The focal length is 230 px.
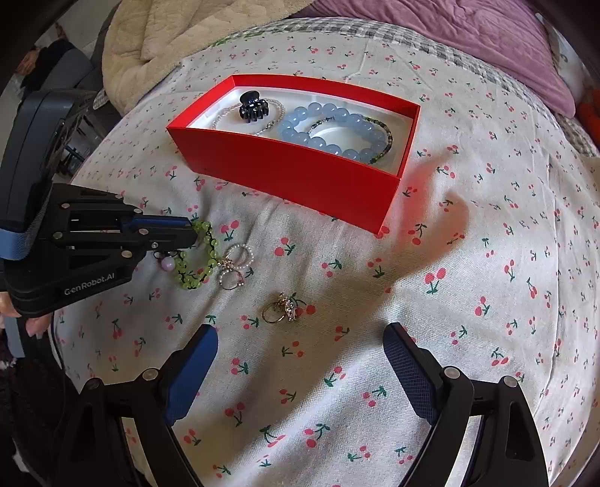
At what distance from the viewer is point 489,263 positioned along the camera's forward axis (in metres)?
0.118

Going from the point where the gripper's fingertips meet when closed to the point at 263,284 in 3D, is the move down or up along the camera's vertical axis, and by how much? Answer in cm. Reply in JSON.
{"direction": "up", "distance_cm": 2.3}

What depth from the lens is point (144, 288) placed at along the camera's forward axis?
154 mm

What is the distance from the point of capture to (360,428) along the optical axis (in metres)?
0.103

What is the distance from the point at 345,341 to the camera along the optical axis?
0.381ft

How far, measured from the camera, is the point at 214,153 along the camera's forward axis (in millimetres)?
148

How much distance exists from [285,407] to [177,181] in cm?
19.9

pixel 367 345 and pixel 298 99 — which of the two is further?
pixel 298 99

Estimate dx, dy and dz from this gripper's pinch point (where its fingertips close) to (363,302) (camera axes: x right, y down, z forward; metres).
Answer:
(0.037, -0.013, 0.006)

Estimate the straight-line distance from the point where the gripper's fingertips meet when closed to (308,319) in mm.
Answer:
10

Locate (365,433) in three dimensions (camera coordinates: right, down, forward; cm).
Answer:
(3.7, 9.7, 10.2)

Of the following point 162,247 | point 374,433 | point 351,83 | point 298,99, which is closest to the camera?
point 374,433

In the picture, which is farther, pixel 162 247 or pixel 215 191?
pixel 215 191

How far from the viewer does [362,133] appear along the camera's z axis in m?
0.138

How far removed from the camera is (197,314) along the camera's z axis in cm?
14.2

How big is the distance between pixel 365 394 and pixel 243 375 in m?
0.073

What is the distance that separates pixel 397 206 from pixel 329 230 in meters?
0.057

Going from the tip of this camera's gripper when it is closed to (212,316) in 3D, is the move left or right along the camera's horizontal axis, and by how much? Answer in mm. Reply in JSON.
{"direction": "left", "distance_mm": 59}

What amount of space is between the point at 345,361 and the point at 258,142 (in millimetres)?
129

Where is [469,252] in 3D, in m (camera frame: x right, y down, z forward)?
(0.105, -0.007, 0.117)

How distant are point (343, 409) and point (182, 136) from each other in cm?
21.7

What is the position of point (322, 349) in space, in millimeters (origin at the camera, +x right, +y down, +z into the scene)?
(13, 50, 128)

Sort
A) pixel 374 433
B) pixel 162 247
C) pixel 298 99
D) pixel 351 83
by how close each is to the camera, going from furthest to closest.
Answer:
1. pixel 351 83
2. pixel 298 99
3. pixel 162 247
4. pixel 374 433

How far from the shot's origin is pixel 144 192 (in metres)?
0.183

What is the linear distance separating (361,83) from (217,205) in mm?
216

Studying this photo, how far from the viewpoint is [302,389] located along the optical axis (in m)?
0.108

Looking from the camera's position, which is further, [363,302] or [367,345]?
[363,302]
